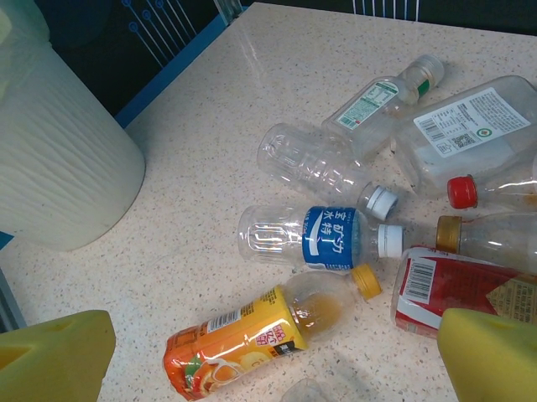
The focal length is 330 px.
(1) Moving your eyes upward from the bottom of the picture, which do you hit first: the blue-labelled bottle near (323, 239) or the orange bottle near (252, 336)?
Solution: the orange bottle
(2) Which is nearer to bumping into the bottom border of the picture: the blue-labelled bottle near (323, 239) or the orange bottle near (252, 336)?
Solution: the orange bottle
